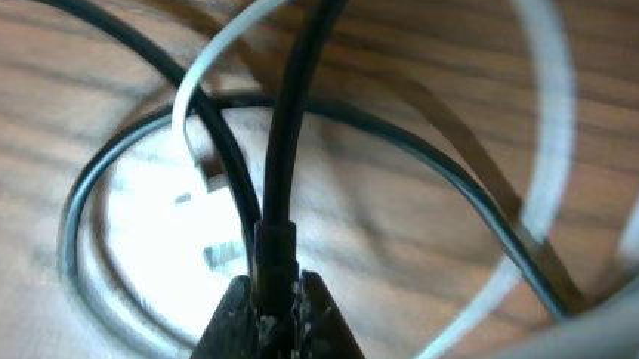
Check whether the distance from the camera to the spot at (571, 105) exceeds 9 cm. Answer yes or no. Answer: yes
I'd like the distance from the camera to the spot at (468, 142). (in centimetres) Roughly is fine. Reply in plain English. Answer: Maybe 12 cm.
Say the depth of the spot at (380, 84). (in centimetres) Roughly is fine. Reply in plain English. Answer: 11 cm.
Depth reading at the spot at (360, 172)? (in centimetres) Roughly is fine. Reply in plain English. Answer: The spot at (360, 172) sits about 12 cm away.
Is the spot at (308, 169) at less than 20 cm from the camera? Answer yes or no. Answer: yes
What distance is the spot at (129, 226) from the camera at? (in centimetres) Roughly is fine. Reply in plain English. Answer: Its depth is about 13 cm.
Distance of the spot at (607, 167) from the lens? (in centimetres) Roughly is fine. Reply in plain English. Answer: I'd say 13 cm.
